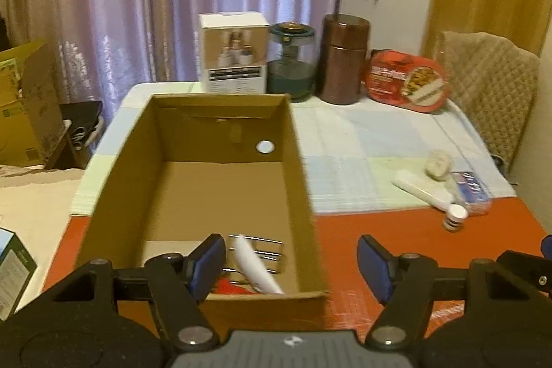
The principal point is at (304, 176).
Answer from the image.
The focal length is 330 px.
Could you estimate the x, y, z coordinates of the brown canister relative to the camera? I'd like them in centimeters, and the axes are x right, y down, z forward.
(11.2, -26.7, 65.6)
